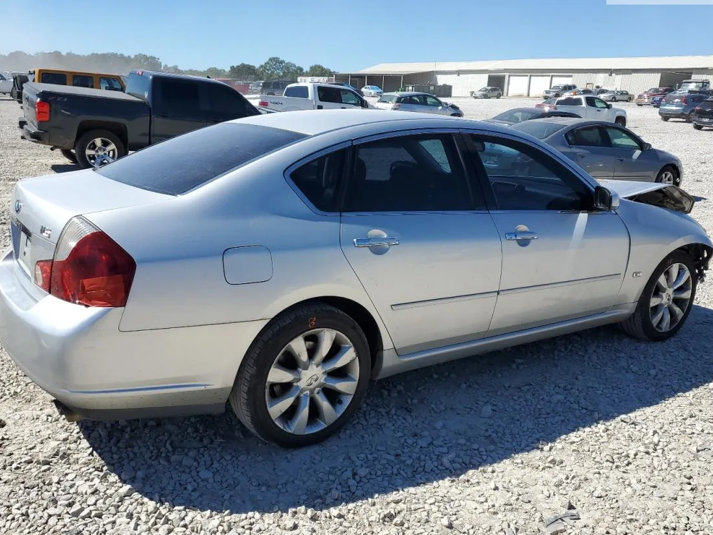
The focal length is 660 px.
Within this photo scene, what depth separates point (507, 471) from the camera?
3233 mm

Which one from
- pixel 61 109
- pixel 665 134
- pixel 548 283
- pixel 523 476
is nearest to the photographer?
pixel 523 476

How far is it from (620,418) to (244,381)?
7.26 ft

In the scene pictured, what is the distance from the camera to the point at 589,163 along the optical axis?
11.6m

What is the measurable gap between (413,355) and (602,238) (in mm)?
1610

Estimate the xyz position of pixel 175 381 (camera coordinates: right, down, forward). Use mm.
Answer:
(-784, 493, 2841)

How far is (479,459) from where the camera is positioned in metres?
3.33

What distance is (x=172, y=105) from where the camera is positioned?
12.1 m

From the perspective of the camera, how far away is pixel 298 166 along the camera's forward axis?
3232 mm

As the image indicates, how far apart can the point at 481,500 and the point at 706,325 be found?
3432 millimetres

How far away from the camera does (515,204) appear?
401 centimetres

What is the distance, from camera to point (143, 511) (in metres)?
2.75

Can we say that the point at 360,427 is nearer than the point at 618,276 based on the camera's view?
Yes

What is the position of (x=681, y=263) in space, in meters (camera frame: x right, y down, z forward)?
(2.42, -0.03, 4.97)

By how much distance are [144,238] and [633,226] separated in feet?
10.9

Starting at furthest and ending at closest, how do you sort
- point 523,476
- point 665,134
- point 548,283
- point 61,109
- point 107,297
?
1. point 665,134
2. point 61,109
3. point 548,283
4. point 523,476
5. point 107,297

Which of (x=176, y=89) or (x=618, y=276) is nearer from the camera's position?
(x=618, y=276)

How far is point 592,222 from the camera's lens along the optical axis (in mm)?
4305

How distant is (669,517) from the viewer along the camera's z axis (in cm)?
294

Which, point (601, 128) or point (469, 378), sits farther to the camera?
point (601, 128)

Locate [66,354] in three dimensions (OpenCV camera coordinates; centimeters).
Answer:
(-117, 35, 264)

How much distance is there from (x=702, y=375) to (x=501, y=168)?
2.00 m

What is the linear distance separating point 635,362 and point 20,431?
3.87 metres
